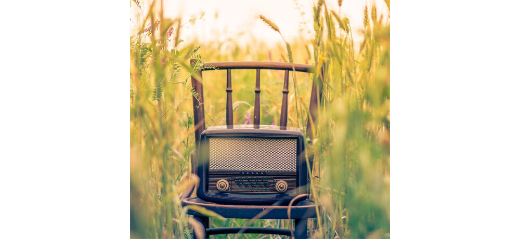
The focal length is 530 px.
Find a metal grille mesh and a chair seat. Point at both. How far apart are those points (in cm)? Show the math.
Metal grille mesh: pixel (252, 154), depth: about 157.4 cm
Chair seat: pixel (255, 209), depth: about 154.3 cm
Offset across the image: about 15.8 cm
Depth offset = 157.4 - 154.3 = 3.1 cm
Total distance = sqrt(offset across the image^2 + depth offset^2) = sqrt(15.8^2 + 3.1^2) = 16.1 cm
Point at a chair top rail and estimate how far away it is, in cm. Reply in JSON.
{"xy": [259, 65], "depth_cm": 176.6}
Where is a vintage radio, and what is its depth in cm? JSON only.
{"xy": [251, 164], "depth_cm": 157.6}
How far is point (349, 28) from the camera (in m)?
1.55
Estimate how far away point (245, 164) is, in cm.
157.6
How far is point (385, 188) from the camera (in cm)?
151.5
